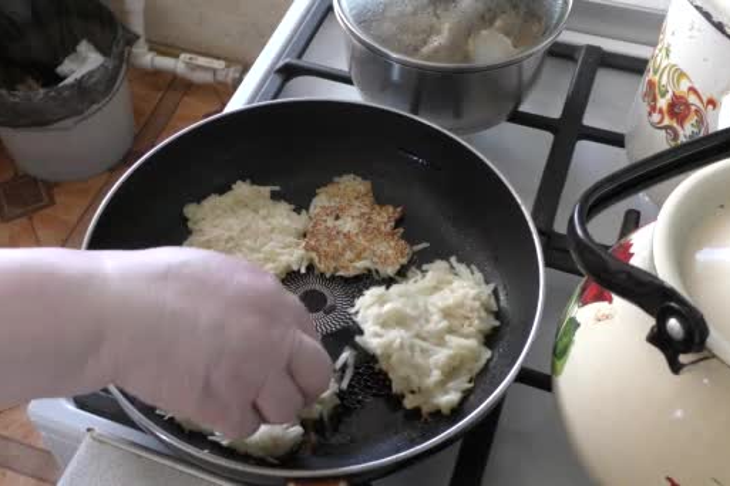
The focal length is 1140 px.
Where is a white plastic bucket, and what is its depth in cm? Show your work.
Pixel: (76, 139)
Opposite edges: (16, 162), (133, 120)
Apparent span = √((133 − 16)² + (162 − 120)²) = 124 px
Actual span ≈ 22.0 cm
Depth = focal length × actual span / apparent span = 1140 × 22.0 / 124 = 202.3 cm
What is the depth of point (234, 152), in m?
1.170
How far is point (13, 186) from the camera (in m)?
2.069
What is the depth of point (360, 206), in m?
1.127
